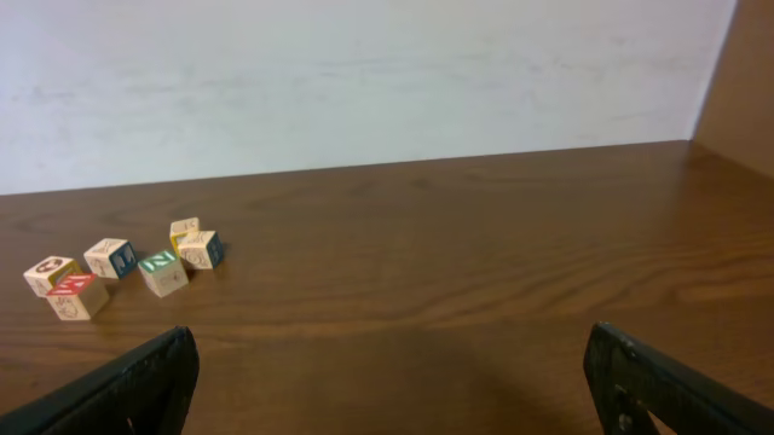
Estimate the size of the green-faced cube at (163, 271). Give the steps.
Physical size ≈ 4.1 cm
Opposite edges: (154, 253), (173, 291)
Apparent size = √((173 − 154)² + (291 − 253)²) = 42 px
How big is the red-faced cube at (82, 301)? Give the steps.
Physical size ≈ 4.3 cm
Opposite edges: (63, 279), (94, 315)
Apparent size = √((94 − 63)² + (315 − 279)²) = 48 px
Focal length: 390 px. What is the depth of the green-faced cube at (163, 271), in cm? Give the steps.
Depth = focal length × physical size ÷ apparent size = 390 × 4.1 ÷ 42 = 38.1 cm
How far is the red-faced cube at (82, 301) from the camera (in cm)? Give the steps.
Depth = focal length × physical size ÷ apparent size = 390 × 4.3 ÷ 48 = 34.9 cm
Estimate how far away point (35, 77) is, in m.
0.524
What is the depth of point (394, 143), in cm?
60.4
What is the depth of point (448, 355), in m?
0.297
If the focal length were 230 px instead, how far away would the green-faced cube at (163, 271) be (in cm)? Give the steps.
Depth = focal length × physical size ÷ apparent size = 230 × 4.1 ÷ 42 = 22.5 cm
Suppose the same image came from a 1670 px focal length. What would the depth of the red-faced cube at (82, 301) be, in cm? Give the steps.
Depth = focal length × physical size ÷ apparent size = 1670 × 4.3 ÷ 48 = 149.6 cm
